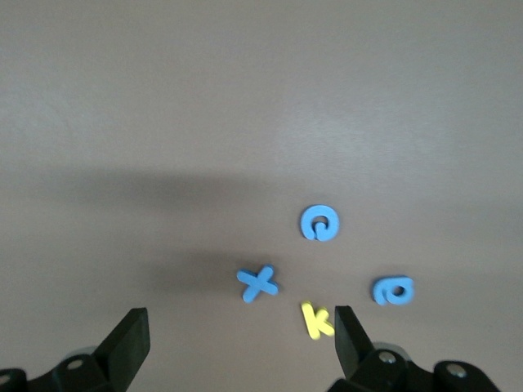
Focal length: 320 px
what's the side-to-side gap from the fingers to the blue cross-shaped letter right 0.008 m
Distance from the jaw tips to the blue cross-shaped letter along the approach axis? 0.106 m
